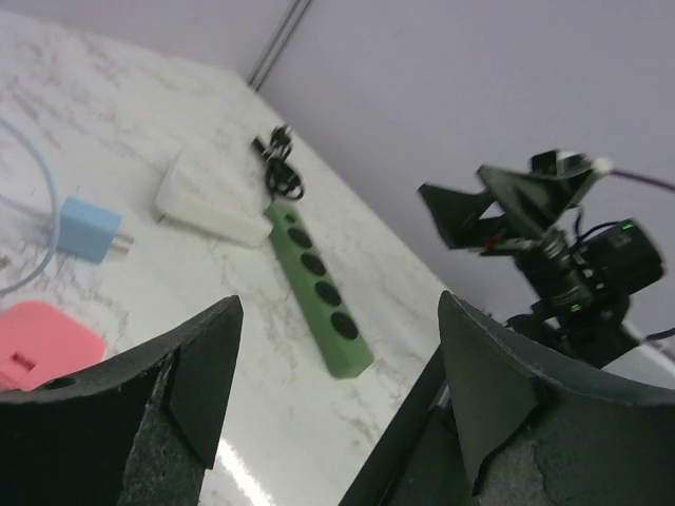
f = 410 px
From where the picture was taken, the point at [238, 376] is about 36 centimetres away.
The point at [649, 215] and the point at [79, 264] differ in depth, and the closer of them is the point at [79, 264].
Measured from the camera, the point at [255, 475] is 31 centimetres away.
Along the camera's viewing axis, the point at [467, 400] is 11 centimetres out.
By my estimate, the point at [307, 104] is 93 centimetres from the camera.
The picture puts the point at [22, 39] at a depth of 51 centimetres.
